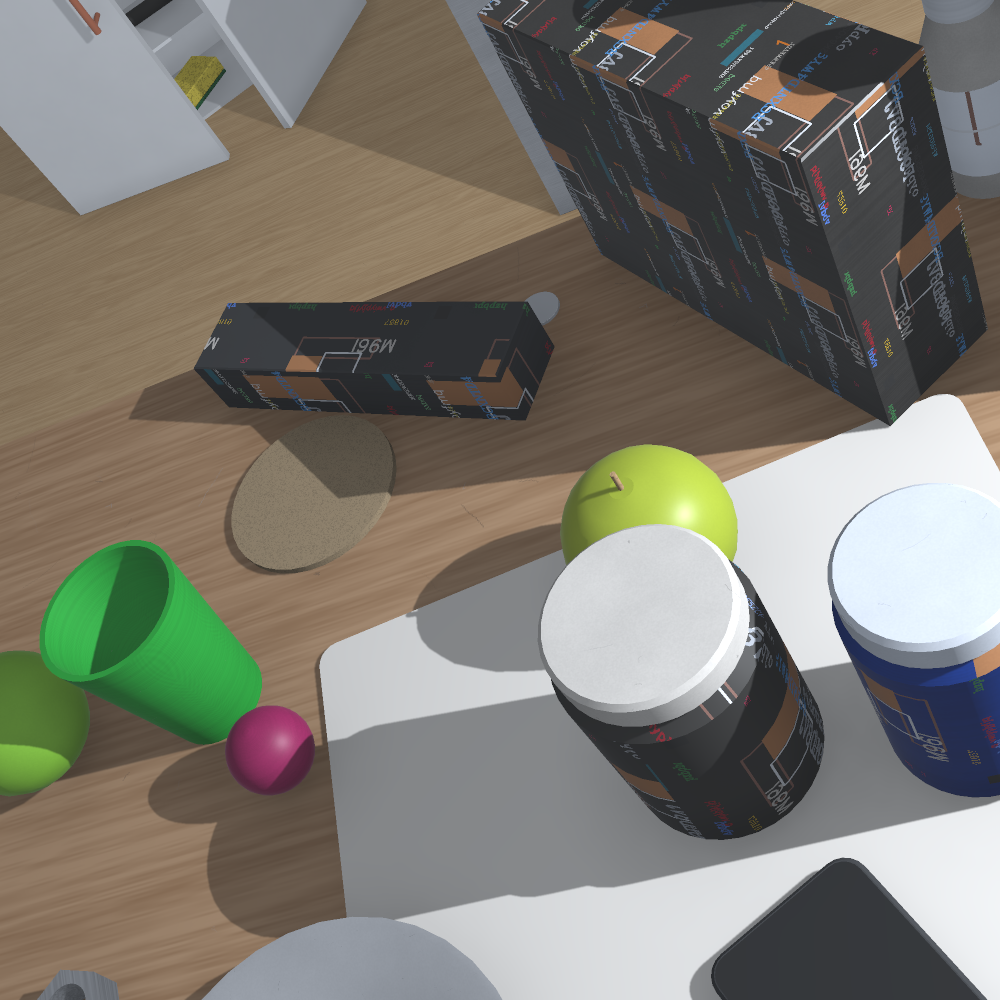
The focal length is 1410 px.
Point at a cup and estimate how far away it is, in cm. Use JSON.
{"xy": [172, 664], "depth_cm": 61.6}
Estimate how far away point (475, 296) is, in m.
0.773
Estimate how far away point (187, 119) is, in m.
2.191
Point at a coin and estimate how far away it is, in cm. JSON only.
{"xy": [544, 306], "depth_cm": 74.3}
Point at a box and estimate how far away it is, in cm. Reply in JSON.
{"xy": [761, 176], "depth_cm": 52.6}
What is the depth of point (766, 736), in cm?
48.9
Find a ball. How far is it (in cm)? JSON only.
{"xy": [270, 750], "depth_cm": 61.1}
